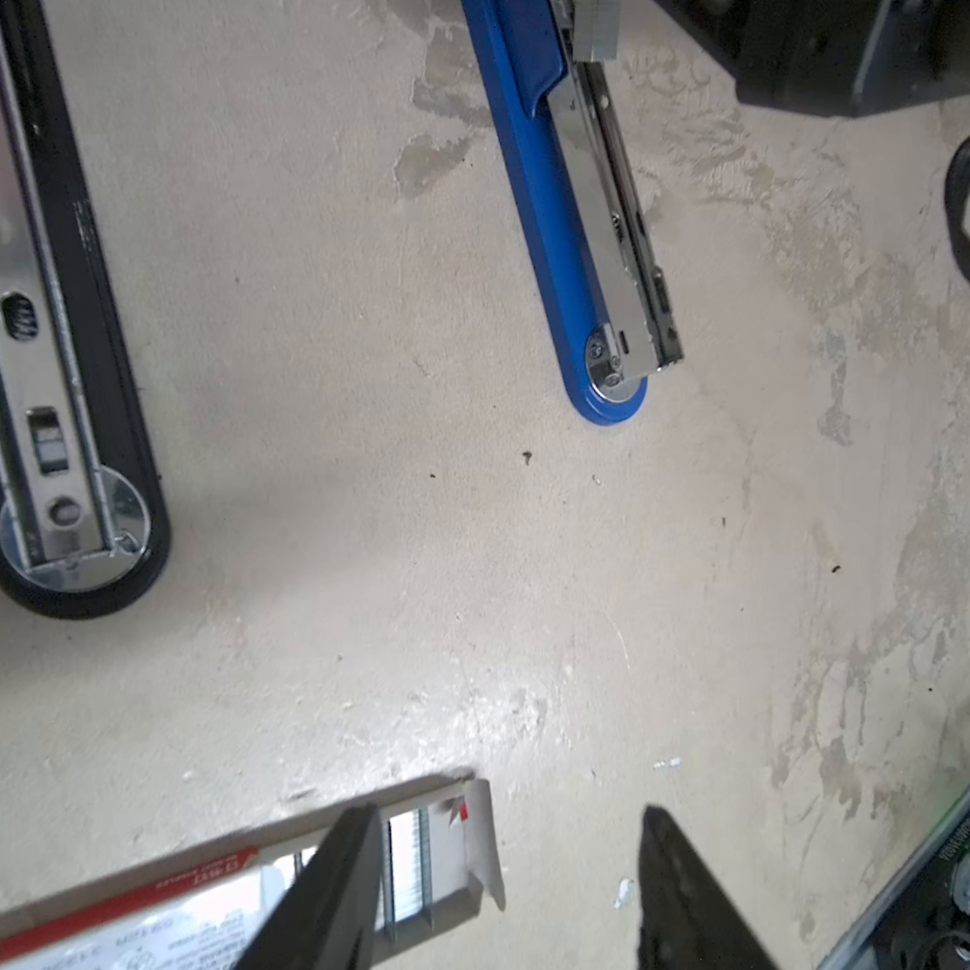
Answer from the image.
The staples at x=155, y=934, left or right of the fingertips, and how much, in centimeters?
8 left
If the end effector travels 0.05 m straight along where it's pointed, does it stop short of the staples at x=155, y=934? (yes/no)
no
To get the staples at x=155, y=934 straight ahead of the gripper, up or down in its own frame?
down
